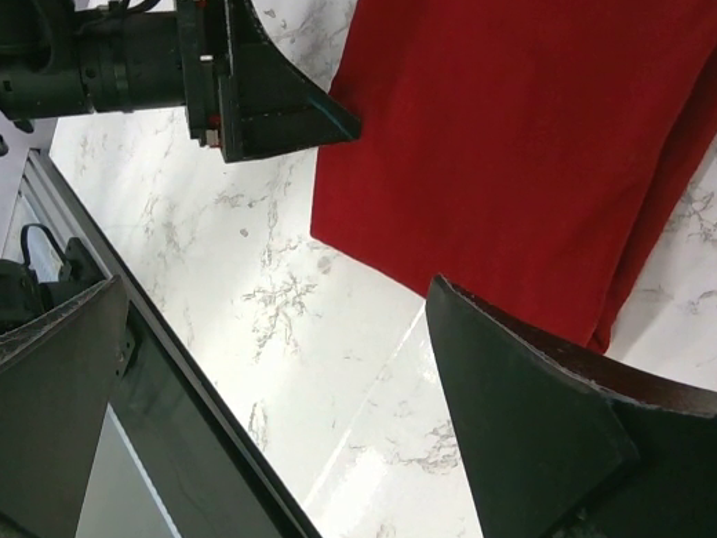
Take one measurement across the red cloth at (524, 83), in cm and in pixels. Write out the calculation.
Real span ≈ 19.1 cm
Endpoints: (350, 32), (710, 139)
Span in pixels = √((710 - 350)² + (139 - 32)²) = 376 px
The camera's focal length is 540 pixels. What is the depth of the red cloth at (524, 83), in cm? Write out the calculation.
Distance from the camera = focal length · real span / span in pixels = 540 · 19.1 / 376 = 27.4 cm
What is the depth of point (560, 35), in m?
0.266
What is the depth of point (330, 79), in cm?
39.7
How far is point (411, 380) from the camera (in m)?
0.343
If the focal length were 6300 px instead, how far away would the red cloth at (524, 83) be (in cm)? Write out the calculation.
Distance from the camera = focal length · real span / span in pixels = 6300 · 19.1 / 376 = 320.0 cm
